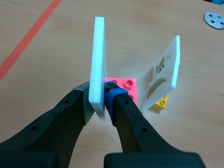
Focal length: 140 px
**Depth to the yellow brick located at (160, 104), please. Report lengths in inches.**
It's about 10.3 inches away.

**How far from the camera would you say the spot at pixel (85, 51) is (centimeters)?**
Approximately 32.1 centimeters.

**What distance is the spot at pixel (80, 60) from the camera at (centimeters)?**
Maybe 30.8 centimeters.

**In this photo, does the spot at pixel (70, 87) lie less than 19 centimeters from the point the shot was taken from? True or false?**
false

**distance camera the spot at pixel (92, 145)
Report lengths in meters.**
Depth: 0.234 meters.

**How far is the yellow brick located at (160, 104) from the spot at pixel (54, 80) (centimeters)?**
Best guess: 21.7 centimeters.

